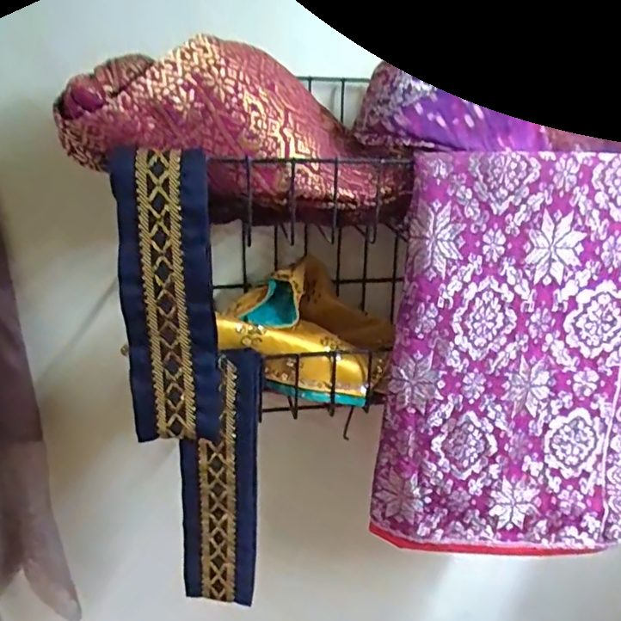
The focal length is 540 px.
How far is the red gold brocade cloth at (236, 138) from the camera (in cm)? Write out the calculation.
Edges: (77, 76), (405, 214)
True size: about 22.1 cm
Apparent size = sqrt((405 - 77)^2 + (214 - 76)^2) = 356 px
Distance = focal length * true size / apparent size = 540 * 22.1 / 356 = 33.5 cm
